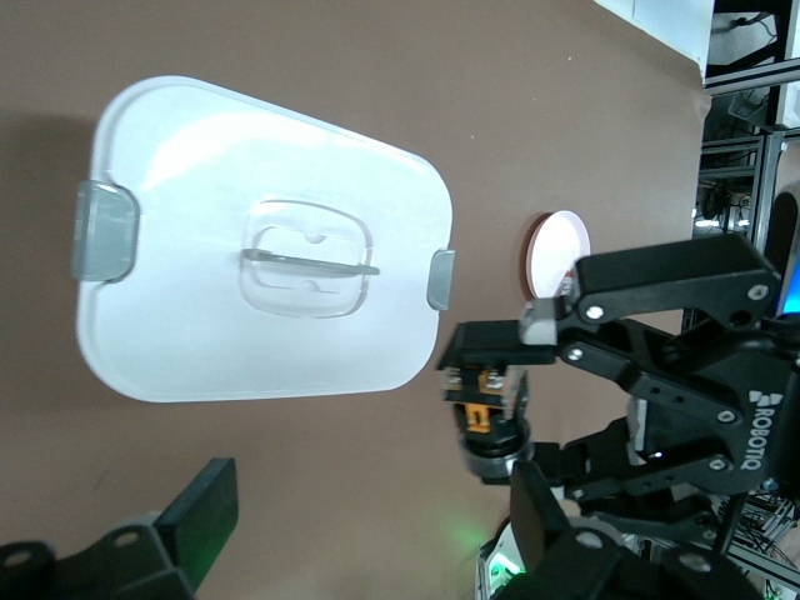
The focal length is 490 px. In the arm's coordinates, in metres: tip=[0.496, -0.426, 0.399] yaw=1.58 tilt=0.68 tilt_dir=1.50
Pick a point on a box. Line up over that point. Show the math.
Box: pixel (251, 236)
Going straight down, the gripper lands at: (180, 357)
Gap right in the image ≈ 0.059 m
Gap up in the image ≈ 0.086 m
Image right, in the arm's axes = (cos(yaw), sin(yaw)) = (cos(1.58), sin(1.58)) = (-0.009, 1.000)
Image up, in the arm's axes = (-sin(yaw), cos(yaw)) = (-1.000, -0.009)
Move = gap right × image right + gap up × image up = 0.059 × (-0.009, 1.000) + 0.086 × (-1.000, -0.009) = (-0.087, 0.058) m
New position = tip + move = (0.496, -0.426) + (-0.087, 0.058) = (0.409, -0.368) m
Distance to move = √((-0.087)² + 0.058²) = 0.105 m
Lined up already (within 0.02 m)? 0.105 ≥ 0.02, so no
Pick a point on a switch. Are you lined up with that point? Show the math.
Switch: pixel (489, 406)
Going straight down, the gripper lands at: (180, 357)
Gap right in the image ≈ 0.124 m
Gap up in the image ≈ -0.017 m
Image right, in the arm's axes = (cos(yaw), sin(yaw)) = (cos(1.58), sin(1.58)) = (-0.009, 1.000)
Image up, in the arm's axes = (-sin(yaw), cos(yaw)) = (-1.000, -0.009)
Move = gap right × image right + gap up × image up = 0.124 × (-0.009, 1.000) + (-0.017) × (-1.000, -0.009) = (0.016, 0.124) m
New position = tip + move = (0.496, -0.426) + (0.016, 0.124) = (0.512, -0.302) m
Distance to move = √(0.016² + 0.124²) = 0.125 m
Lined up (within 0.02 m)? 0.125 ≥ 0.02, so no
